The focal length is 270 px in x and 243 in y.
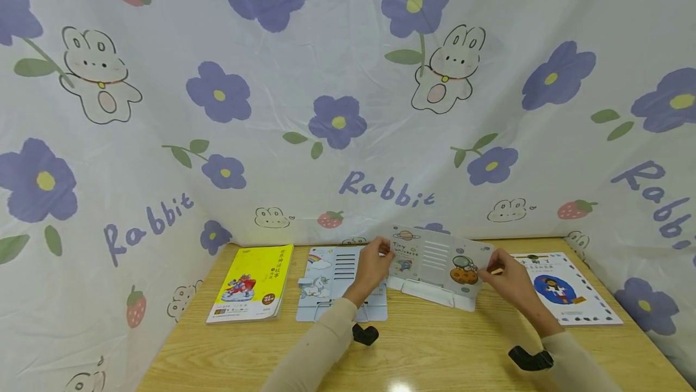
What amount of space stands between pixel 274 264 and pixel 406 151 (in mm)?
482

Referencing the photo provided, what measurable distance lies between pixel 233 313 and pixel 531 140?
779 millimetres

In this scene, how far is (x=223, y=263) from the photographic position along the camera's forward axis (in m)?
0.755

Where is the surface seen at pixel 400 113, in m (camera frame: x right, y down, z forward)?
(0.085, -0.177, 0.519)

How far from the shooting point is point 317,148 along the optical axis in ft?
1.839

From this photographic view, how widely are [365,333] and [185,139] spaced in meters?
0.567

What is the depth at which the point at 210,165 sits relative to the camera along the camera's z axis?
2.015 ft

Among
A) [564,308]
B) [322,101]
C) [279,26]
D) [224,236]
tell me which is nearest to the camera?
[279,26]

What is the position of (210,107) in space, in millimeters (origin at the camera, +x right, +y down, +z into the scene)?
(-286, -191, 520)

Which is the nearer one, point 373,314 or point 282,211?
point 373,314

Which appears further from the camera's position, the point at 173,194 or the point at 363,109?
the point at 173,194

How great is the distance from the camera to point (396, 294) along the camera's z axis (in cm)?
63.6

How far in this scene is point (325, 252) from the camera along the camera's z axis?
751 mm

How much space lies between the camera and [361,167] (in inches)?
23.68

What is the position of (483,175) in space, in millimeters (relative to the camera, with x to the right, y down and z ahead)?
(290, -51, 610)

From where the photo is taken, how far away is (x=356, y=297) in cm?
50.5

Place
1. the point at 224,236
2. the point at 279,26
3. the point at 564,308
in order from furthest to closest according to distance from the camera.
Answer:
1. the point at 224,236
2. the point at 564,308
3. the point at 279,26

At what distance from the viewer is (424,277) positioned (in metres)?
0.637

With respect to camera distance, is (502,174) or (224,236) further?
(224,236)

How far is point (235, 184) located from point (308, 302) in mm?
358

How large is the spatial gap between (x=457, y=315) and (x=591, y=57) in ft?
1.951

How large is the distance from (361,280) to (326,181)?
255mm

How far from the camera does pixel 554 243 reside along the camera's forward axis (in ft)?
2.423
